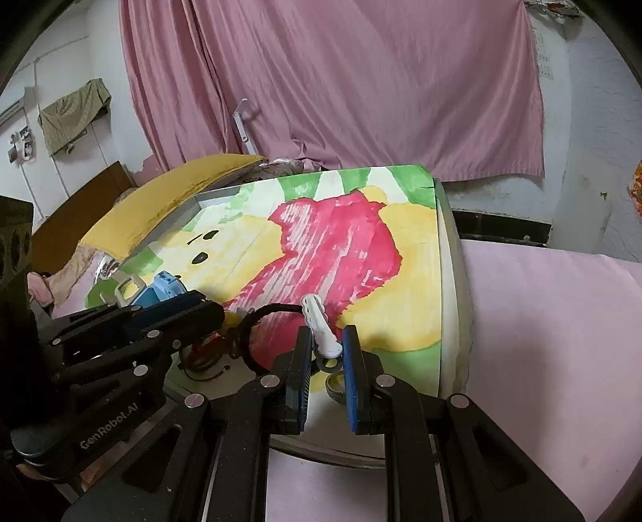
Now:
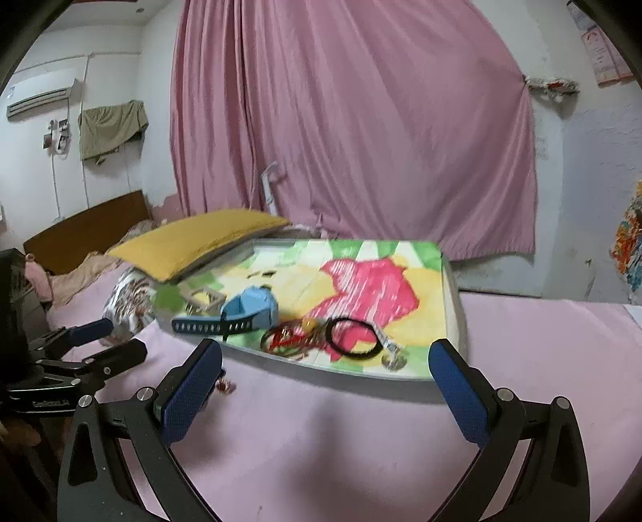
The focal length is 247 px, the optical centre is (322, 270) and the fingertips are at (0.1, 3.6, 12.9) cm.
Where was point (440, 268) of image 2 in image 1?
[434, 203]
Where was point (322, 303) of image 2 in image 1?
[260, 275]
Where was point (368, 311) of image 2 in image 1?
[322, 283]
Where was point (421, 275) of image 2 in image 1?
[406, 214]
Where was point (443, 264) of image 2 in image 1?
[438, 196]
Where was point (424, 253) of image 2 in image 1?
[410, 182]
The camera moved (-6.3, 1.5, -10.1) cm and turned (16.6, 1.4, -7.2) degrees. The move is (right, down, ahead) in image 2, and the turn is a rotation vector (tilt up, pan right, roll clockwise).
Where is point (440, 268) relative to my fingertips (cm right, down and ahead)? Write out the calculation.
In image 1: (434, 203)
Lens distortion: too large to triangulate
Depth ~ 32.5 cm
Right of the camera ~ 16.9 cm
Down from the camera ~ -0.3 cm
Offset = (right, down, depth) - fingertips = (16.9, -0.3, 32.5) - (0.1, 3.6, 12.9) = (16.8, -3.9, 19.6) cm
Would closing now pinch that exact spot? no
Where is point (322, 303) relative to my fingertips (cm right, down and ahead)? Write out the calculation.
In image 1: (260, 275)
Lens distortion: small
Without the rotation = (260, 275) rotated by (-16.6, -1.4, 7.2) degrees = (246, 340)
Disparity in x = 246 - 322 = -76 px
Pixels from centre = 246 - 322 = -76 px
Depth = (focal length * move right - pixels from centre * move ahead) / disparity = (247 * (-6.3) - (-76) * (-10.1)) / (-76) = (-1556.1 - 767.6) / (-76) = -2323.7 / (-76) = 30.6 cm
Right of the camera = (x - centre x) * depth / focal length = (322 - 322) * 30.6 / 247 = 0.0 cm
Down from the camera = (y - centre y) * depth / focal length = (303 - 270) * 30.6 / 247 = 4.1 cm
Offset = (right, down, depth) - fingertips = (0.0, 4.1, 30.6) - (0.1, 3.6, 12.9) = (-0.1, 0.5, 17.7) cm
Would closing now pinch that exact spot? no
